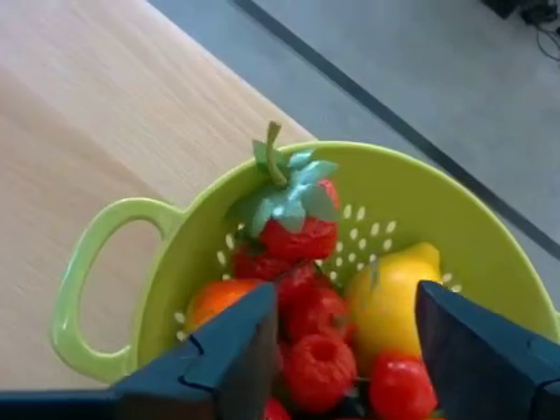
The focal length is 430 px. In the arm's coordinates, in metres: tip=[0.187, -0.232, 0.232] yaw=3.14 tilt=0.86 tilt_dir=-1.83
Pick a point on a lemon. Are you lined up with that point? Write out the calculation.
Lemon: at (390, 294)
Where the gripper would land if lowered vertically: (305, 343)
Error right in the image ≈ 0.035 m
Error up in the image ≈ 0.022 m
Image right, in the arm's axes = (cos(yaw), sin(yaw)) = (cos(3.14), sin(3.14)) = (-1.000, 0.002)
Image up, in the arm's axes = (-sin(yaw), cos(yaw)) = (-0.002, -1.000)
Move = error right × image right + error up × image up = 0.035 × (-1.000, 0.002) + 0.022 × (-0.002, -1.000) = (-0.035, -0.022) m
Target = tip + move = (0.187, -0.232) + (-0.035, -0.022) = (0.152, -0.254) m
Length of the move = √((-0.035)² + (-0.022)²) = 0.041 m
Lined up (within 0.02 m)? 0.041 ≥ 0.02, so no
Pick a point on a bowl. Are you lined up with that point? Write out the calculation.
Bowl: at (167, 281)
Where the gripper would land if lowered vertically: (305, 343)
Error right in the image ≈ -0.049 m
Error up in the image ≈ 0.013 m
Image right, in the arm's axes = (cos(yaw), sin(yaw)) = (cos(3.14), sin(3.14)) = (-1.000, 0.002)
Image up, in the arm's axes = (-sin(yaw), cos(yaw)) = (-0.002, -1.000)
Move = error right × image right + error up × image up = -0.049 × (-1.000, 0.002) + 0.013 × (-0.002, -1.000) = (0.049, -0.013) m
Target = tip + move = (0.187, -0.232) + (0.049, -0.013) = (0.236, -0.245) m
Length of the move = √(0.049² + (-0.013)²) = 0.051 m
Lined up (within 0.02 m)? 0.051 ≥ 0.02, so no
